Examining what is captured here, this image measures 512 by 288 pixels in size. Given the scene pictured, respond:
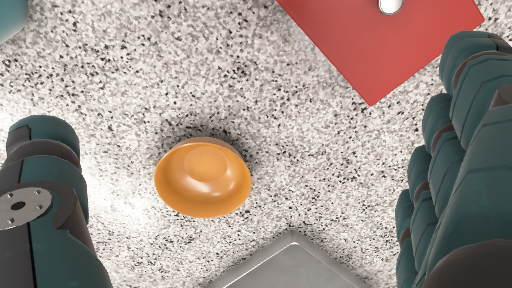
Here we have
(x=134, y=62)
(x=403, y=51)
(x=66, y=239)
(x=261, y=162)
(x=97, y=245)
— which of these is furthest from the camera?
(x=97, y=245)

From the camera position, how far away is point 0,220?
0.336 feet

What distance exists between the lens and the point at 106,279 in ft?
0.33

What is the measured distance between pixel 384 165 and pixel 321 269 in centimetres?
22.2

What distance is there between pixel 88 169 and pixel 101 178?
21 millimetres

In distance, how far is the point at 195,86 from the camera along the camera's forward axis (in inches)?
16.61

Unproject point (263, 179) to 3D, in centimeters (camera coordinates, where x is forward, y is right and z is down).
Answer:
(50.0, 1.0, 5.0)

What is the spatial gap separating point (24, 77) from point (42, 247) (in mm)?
392

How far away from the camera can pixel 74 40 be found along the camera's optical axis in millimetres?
389

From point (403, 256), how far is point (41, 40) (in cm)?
40.9

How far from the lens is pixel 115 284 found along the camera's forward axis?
61.5 cm

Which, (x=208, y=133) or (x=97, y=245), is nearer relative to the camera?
(x=208, y=133)

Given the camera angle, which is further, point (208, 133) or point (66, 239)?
point (208, 133)

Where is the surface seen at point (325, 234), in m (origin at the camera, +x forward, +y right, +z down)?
(0.562, 0.109, 0.142)

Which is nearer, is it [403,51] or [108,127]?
[403,51]

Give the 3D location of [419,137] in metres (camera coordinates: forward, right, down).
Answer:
(0.469, 0.214, -0.009)

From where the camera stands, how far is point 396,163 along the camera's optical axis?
0.49 metres

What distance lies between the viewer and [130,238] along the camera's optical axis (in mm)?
556

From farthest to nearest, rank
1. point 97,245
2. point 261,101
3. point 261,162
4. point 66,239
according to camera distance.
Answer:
point 97,245 → point 261,162 → point 261,101 → point 66,239

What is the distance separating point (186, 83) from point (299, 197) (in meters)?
0.23

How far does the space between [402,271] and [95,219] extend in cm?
48.5

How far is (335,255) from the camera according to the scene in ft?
1.94

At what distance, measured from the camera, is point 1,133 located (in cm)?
44.9
